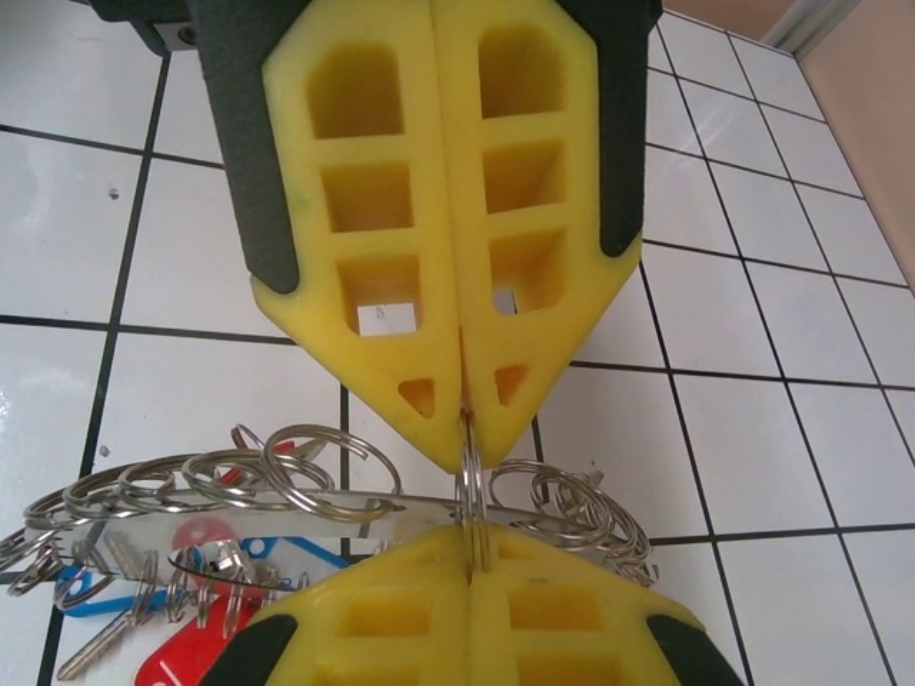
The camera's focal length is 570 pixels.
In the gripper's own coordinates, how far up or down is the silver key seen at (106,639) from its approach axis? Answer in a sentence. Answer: Go 11 centimetres down.
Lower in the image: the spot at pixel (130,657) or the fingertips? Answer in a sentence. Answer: The spot at pixel (130,657) is lower in the image.
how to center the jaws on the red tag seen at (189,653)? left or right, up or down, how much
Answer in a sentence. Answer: Jog 9 centimetres to the left and 11 centimetres down.
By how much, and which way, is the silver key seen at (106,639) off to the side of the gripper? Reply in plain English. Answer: Roughly 12 centimetres to the left for the silver key seen at (106,639).
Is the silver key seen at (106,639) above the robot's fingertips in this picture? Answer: No.
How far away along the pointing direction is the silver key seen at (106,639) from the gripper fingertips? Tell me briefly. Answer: Something like 6 centimetres.
